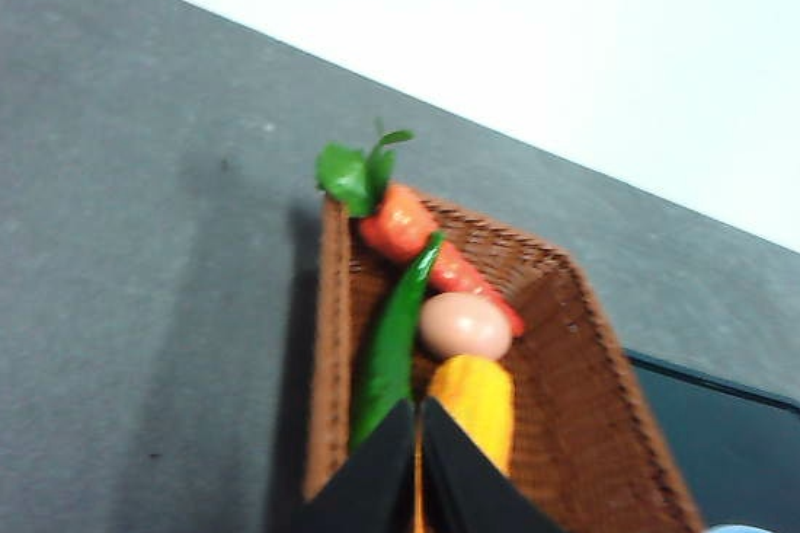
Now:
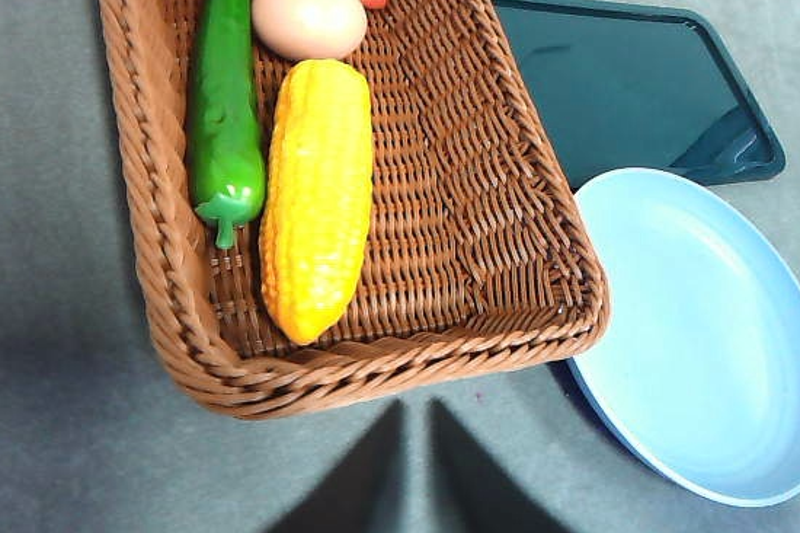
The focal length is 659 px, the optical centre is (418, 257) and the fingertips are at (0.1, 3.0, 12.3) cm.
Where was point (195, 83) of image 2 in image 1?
[367, 357]
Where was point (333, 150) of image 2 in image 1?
[481, 427]
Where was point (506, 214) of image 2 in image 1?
out of view
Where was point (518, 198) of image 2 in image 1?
[646, 522]
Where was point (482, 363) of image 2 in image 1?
out of view
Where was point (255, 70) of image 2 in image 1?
[411, 361]
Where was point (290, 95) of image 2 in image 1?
[446, 377]
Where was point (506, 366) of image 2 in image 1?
out of view
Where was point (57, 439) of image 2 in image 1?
out of view
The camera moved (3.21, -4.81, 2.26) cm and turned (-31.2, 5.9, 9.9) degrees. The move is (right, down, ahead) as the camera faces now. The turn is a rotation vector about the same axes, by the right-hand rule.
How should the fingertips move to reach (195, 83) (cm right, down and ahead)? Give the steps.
Same point in image 1: (367, 357)
Lens distortion: small
Corrected for the turn = (367, 357) rotated by (31.2, -5.9, -9.9) degrees = (277, -2)
Parallax in y = -2 - 83 = -85 px
Pixels from centre = -2 - 257 = -259 px
Depth = (focal length · move down - pixels from centre · move ahead) / parallax = (659 · (-4.81) - (-259) · 2.26) / (-85) = (-3169.79 - (-585.34)) / (-85) = -2584.45 / (-85) = 30.4 cm
Right of the camera = (x - centre x) · depth / focal length = (195 - 418) · 30.4 / 659 = -10.3 cm
Down from the camera = (y - centre y) · depth / focal length = (83 - 257) · 30.4 / 659 = -8.0 cm
Offset = (right, down, depth) - fingertips = (-10.3, -8.0, 30.4) - (0.1, 3.0, 12.3) = (-10.4, -11.0, 18.1) cm
Is that point where the fingertips would close? no
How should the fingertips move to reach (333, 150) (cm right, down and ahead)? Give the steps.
Same point in image 1: (481, 427)
Lens distortion: small
Corrected for the turn = (481, 427) rotated by (31.2, -5.9, -9.9) degrees = (409, 53)
Parallax in y = 53 - 150 = -97 px
Pixels from centre = 53 - 257 = -204 px
Depth = (focal length · move down - pixels from centre · move ahead) / parallax = (659 · (-4.81) - (-204) · 2.26) / (-97) = (-3169.79 - (-461.04)) / (-97) = -2708.75 / (-97) = 27.9 cm
Right of the camera = (x - centre x) · depth / focal length = (333 - 418) · 27.9 / 659 = -3.6 cm
Down from the camera = (y - centre y) · depth / focal length = (150 - 257) · 27.9 / 659 = -4.5 cm
Offset = (right, down, depth) - fingertips = (-3.6, -4.5, 27.9) - (0.1, 3.0, 12.3) = (-3.7, -7.5, 15.6) cm
Is that point where the fingertips would close? no
